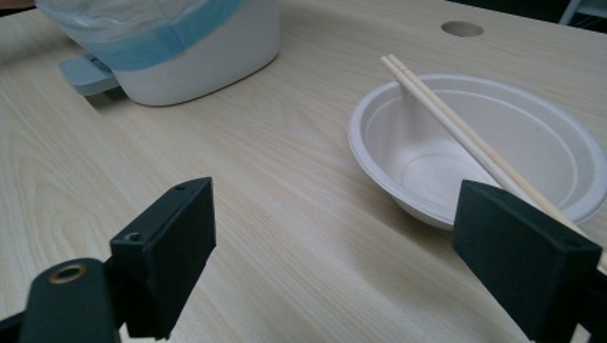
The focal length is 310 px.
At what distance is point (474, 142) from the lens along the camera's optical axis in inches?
6.38

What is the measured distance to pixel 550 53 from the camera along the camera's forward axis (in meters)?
0.33

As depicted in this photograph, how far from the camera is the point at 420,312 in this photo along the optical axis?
0.15m

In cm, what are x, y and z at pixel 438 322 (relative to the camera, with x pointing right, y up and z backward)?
(6.5, -7.2, -14.8)

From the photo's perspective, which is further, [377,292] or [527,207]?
[377,292]

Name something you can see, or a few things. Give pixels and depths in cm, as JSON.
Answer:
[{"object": "bowl", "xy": [421, 163], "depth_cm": 22.3}]

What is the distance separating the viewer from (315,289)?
0.530 ft

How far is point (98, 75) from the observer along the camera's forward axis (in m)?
0.27

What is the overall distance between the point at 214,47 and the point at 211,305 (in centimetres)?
21.2

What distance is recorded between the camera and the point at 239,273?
0.555ft

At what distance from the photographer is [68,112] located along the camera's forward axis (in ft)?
0.95

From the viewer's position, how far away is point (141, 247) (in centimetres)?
6.1

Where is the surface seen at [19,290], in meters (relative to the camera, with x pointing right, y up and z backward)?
(-0.153, -0.065, -0.167)

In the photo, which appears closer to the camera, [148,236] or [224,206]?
[148,236]

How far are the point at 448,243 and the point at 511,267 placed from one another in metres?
0.11

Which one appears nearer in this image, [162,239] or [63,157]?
[162,239]

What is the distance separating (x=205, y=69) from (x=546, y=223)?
273mm

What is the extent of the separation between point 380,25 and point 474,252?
38.2 cm
